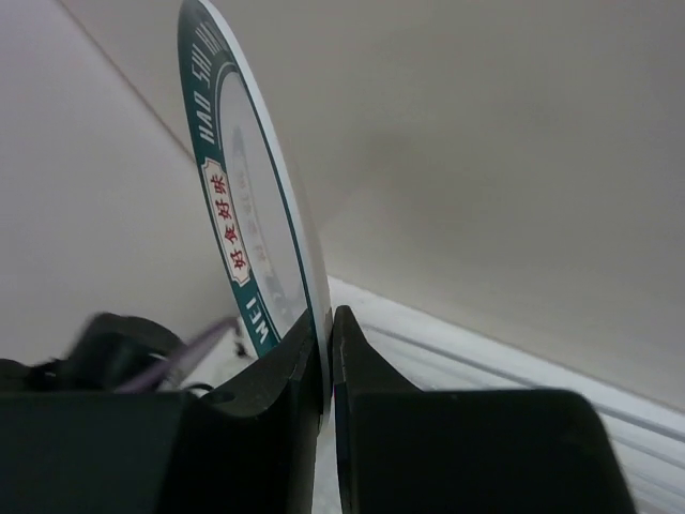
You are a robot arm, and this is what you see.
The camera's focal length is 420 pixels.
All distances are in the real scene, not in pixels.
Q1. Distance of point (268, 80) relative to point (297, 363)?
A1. 333 mm.

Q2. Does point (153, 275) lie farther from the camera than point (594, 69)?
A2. Yes.

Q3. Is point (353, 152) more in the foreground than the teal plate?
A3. No.

